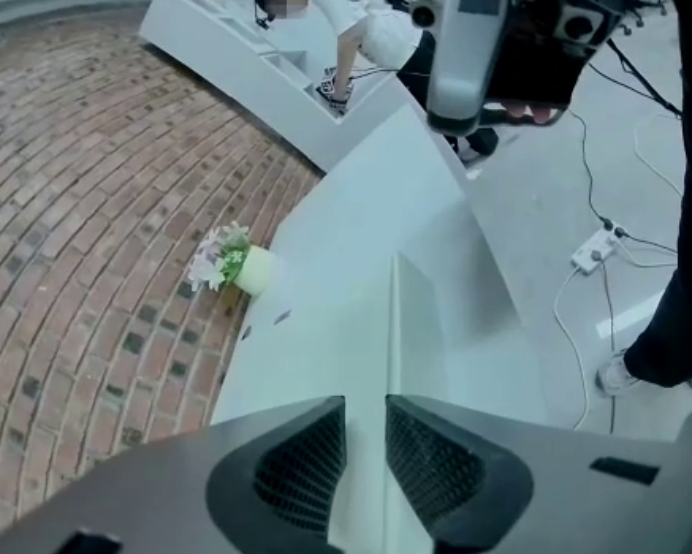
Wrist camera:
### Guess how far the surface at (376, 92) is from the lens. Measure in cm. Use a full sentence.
The camera's distance to the surface at (376, 92) comes out to 94.1 cm.

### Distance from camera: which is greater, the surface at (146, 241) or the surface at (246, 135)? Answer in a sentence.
Of the two, the surface at (146, 241) and the surface at (246, 135), the farther is the surface at (246, 135).

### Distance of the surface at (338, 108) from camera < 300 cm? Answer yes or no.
Yes.

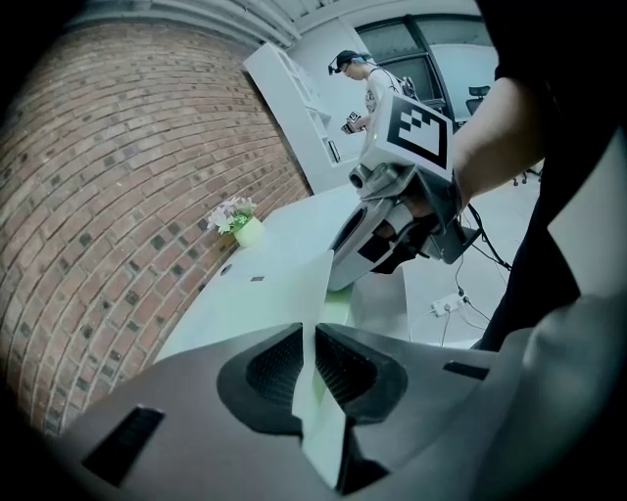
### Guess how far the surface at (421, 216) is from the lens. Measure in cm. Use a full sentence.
The camera's distance to the surface at (421, 216) comes out to 10.4 cm.

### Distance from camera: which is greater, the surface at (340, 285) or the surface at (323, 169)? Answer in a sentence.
Of the two, the surface at (340, 285) and the surface at (323, 169), the farther is the surface at (323, 169).

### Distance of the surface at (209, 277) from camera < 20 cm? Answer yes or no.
No.

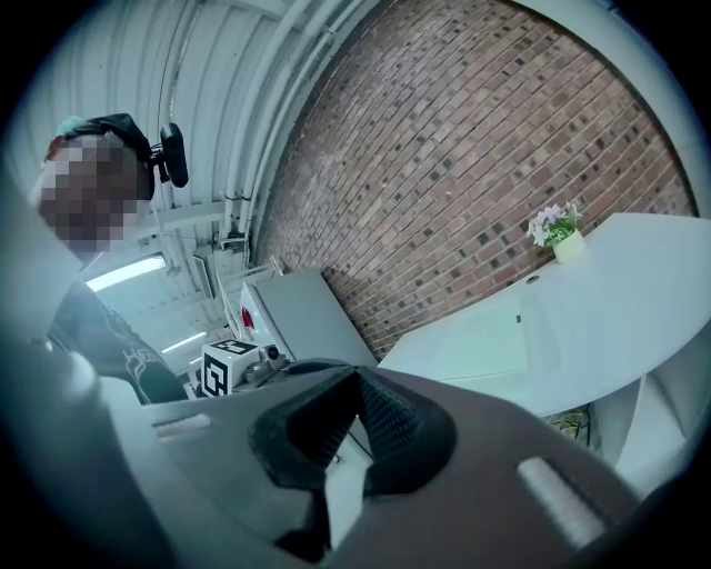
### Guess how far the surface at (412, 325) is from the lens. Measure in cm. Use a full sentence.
The camera's distance to the surface at (412, 325) comes out to 97.4 cm.

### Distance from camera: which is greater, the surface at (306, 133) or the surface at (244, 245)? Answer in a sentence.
Of the two, the surface at (306, 133) and the surface at (244, 245), the farther is the surface at (244, 245).

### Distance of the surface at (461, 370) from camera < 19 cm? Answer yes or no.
No.

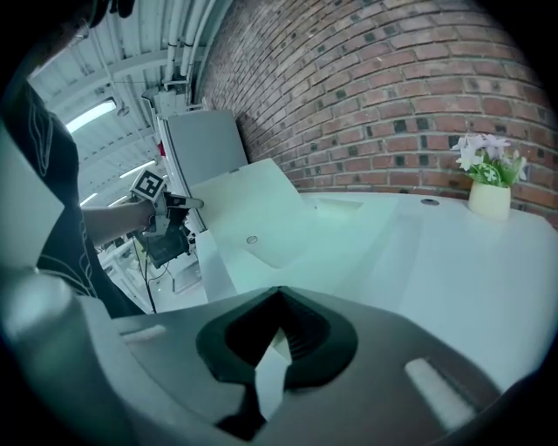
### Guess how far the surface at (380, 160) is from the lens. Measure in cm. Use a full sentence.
The camera's distance to the surface at (380, 160) comes out to 38.6 cm.

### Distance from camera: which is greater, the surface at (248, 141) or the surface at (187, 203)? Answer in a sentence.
Of the two, the surface at (248, 141) and the surface at (187, 203), the farther is the surface at (248, 141).

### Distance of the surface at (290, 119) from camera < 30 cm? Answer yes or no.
No.

